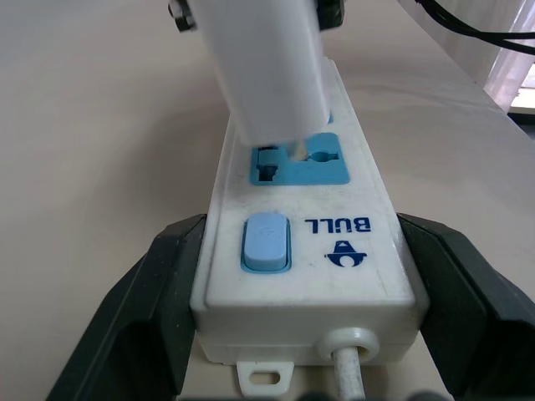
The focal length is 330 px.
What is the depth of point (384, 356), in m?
0.091
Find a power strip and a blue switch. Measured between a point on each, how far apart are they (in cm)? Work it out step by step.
Power strip: pixel (348, 287), depth: about 7.8 cm
Blue switch: pixel (266, 233), depth: about 8.8 cm
Difference in the image plane: about 2.3 cm
Depth difference = 8.8 - 7.8 = 1.0 cm
Straight-line distance = sqrt(difference in the image plane^2 + depth difference^2) = sqrt(2.3^2 + 1.0^2) = 2.5 cm
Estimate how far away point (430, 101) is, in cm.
23.1
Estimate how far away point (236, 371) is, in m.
0.096
